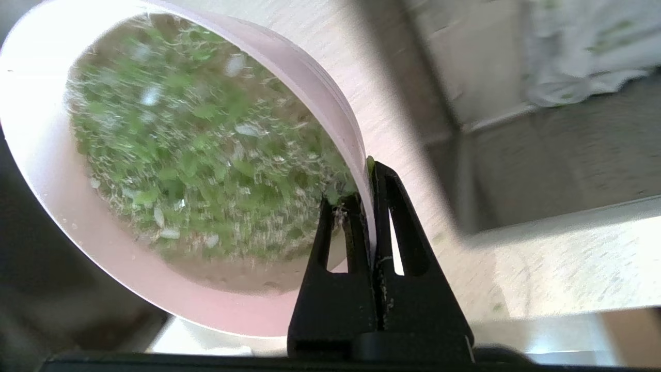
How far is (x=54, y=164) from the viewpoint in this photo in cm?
14.7

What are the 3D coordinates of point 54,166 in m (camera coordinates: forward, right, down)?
(0.147, -0.123, -0.009)

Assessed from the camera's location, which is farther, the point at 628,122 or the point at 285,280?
the point at 628,122

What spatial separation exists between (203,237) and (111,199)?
0.160 feet

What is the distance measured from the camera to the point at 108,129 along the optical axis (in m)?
0.15

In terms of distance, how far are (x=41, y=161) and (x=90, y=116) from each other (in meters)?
0.03

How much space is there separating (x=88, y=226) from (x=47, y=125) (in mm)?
49

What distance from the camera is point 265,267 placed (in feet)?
0.56

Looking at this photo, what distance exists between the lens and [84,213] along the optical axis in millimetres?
159

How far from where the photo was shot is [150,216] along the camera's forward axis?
17.0cm

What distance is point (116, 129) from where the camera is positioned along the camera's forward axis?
0.15 m

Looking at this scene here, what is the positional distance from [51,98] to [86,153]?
1.09 inches

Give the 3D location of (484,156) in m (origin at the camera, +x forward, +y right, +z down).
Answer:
(0.378, 0.174, -0.034)

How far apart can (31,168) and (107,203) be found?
0.03m

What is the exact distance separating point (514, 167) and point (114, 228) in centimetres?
35.2

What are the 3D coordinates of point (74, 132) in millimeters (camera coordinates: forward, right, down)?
(149, -116, -25)

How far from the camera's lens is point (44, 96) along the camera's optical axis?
13.4 cm

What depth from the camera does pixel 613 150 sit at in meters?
0.30

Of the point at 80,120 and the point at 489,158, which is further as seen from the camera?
the point at 489,158

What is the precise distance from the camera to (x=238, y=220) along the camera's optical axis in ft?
0.53
